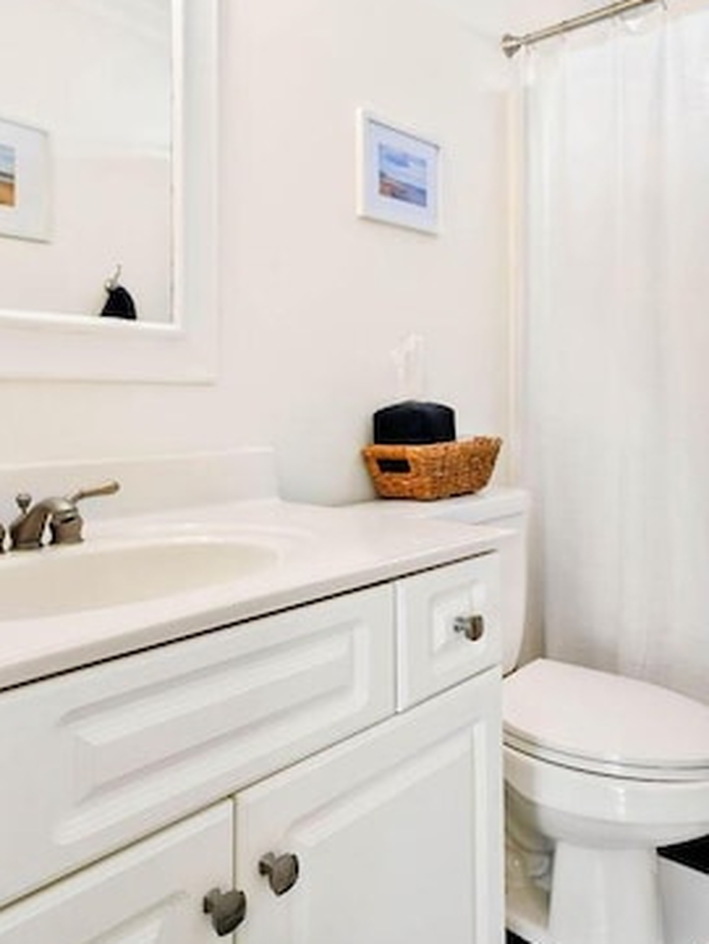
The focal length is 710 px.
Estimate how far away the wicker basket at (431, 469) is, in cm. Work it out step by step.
Edges: (361, 461), (501, 450)
True size ≈ 28.1 cm
Size in the image = √((501 − 361)² + (461 − 450)²) = 140 px
Depth = focal length × true size / size in the image = 710 × 28.1 / 140 = 142.5 cm
